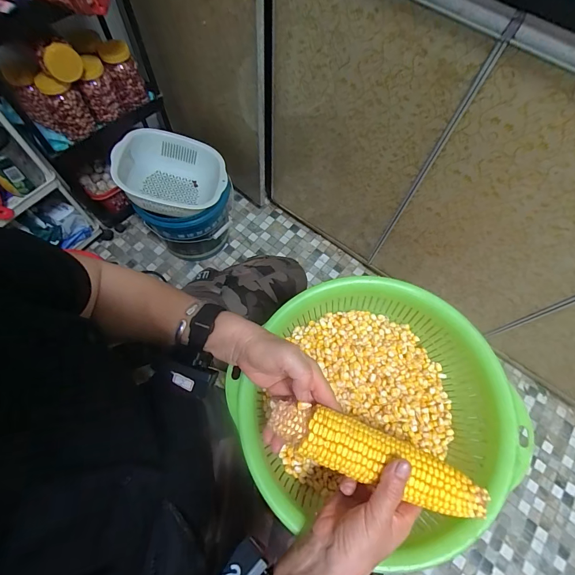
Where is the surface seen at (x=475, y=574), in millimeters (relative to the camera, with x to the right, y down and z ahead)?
(455, 694, 802)

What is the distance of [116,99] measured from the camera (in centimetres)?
85.6

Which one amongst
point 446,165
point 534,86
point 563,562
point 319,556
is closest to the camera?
point 319,556

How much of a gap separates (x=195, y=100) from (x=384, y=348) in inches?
36.39

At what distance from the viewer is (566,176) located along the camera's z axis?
53.0cm

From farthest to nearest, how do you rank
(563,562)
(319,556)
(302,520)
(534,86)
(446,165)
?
(563,562), (446,165), (534,86), (302,520), (319,556)

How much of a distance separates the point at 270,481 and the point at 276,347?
0.520 feet

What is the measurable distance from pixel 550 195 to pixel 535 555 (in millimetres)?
873

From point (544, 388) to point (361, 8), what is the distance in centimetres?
109.0

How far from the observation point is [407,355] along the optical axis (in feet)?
1.512

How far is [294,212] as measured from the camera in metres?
1.166

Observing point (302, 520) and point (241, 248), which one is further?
point (241, 248)

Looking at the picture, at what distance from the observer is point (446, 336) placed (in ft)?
1.442

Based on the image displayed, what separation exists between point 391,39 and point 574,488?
116.8 cm

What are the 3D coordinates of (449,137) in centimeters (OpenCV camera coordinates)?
(29.2, -27.0, 59.7)

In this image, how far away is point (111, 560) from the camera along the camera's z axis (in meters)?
0.241

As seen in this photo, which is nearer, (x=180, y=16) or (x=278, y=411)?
(x=278, y=411)

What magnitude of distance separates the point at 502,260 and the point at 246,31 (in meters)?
0.764

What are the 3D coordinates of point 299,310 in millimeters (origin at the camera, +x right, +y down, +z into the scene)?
(16, 31, 444)

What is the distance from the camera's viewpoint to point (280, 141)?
949mm

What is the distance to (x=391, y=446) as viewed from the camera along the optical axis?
0.327 meters

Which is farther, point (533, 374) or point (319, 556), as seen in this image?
point (533, 374)

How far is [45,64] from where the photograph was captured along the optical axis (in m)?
0.721
